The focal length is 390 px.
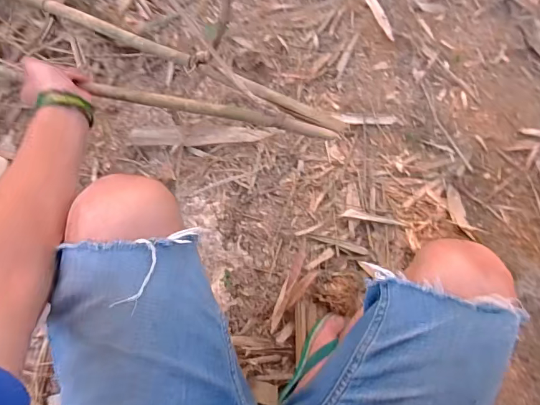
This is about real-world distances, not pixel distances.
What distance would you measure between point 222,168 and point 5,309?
1.719 ft

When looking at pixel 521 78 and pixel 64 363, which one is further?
pixel 521 78

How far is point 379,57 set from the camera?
3.086 ft

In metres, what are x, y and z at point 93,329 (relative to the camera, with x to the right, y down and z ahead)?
(-0.156, 0.110, 0.368)

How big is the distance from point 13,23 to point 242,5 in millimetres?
540

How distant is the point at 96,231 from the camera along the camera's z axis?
1.171ft

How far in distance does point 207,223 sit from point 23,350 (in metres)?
0.470

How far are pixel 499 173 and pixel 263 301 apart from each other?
62.0cm

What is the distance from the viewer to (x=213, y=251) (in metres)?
0.781

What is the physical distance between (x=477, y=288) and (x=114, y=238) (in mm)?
323

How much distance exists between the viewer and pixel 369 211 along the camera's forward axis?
2.700ft

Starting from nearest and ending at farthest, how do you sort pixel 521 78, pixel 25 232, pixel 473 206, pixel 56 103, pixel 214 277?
pixel 25 232 < pixel 56 103 < pixel 214 277 < pixel 473 206 < pixel 521 78

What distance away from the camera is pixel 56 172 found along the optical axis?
0.425 m

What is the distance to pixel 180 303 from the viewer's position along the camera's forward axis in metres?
0.412

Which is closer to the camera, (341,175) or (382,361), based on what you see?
(382,361)

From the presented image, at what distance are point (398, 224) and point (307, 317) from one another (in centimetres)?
26.8

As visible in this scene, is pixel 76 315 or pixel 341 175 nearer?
pixel 76 315

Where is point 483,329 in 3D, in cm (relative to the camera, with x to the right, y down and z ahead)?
(18.9, 11.0, 34.8)

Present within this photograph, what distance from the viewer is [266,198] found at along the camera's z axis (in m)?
0.818

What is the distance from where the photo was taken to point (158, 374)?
1.301ft

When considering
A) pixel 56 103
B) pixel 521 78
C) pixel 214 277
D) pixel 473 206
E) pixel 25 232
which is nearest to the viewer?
pixel 25 232

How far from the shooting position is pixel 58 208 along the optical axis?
0.409 metres

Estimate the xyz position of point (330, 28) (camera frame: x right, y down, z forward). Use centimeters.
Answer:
(15.5, -44.5, 94.9)
